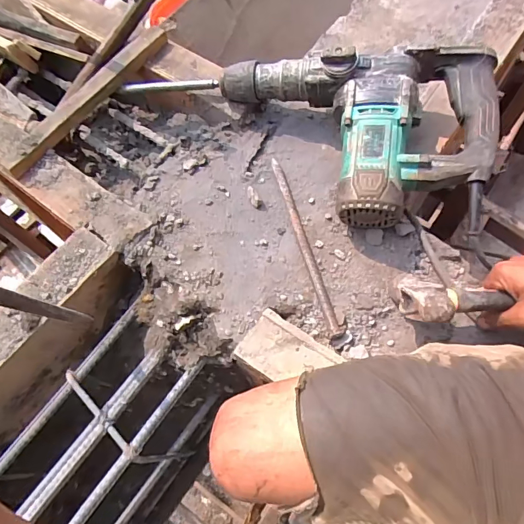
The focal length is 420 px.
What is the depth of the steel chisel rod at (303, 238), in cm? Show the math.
Edge pixels: (272, 159), (337, 333)
Real span ≈ 24.7 cm
Span in pixels = √((337 − 272)² + (333 − 159)²) = 186 px
Depth = focal length × real span / span in pixels = 420 × 24.7 / 186 = 55.8 cm
